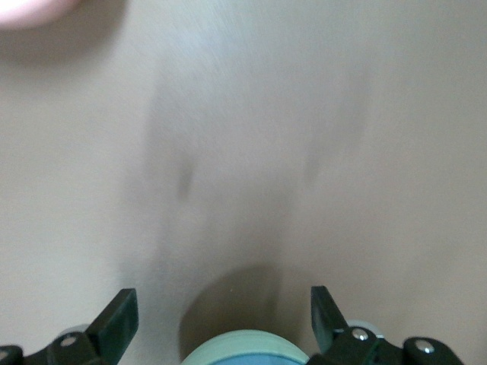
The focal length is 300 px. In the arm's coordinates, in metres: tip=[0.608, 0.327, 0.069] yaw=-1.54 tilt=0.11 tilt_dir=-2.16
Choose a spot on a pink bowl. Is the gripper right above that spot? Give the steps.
Pink bowl: at (19, 14)
Where the gripper would land: (223, 246)
Error right in the picture ~ -0.114 m
Error up in the picture ~ 0.156 m
Picture right, in the arm's axes = (cos(yaw), sin(yaw)) = (cos(-1.54), sin(-1.54)) = (0.031, -1.000)
Picture up, in the arm's axes = (-sin(yaw), cos(yaw)) = (1.000, 0.031)
Move = error right * picture right + error up * picture up = -0.114 * (0.031, -1.000) + 0.156 * (1.000, 0.031) = (0.152, 0.119) m
Goal = tip + move = (0.608, 0.327) + (0.152, 0.119) = (0.760, 0.446) m
Distance to move = sqrt(0.152**2 + 0.119**2) = 0.193 m
Lined up (within 0.02 m)? 0.193 >= 0.02, so no
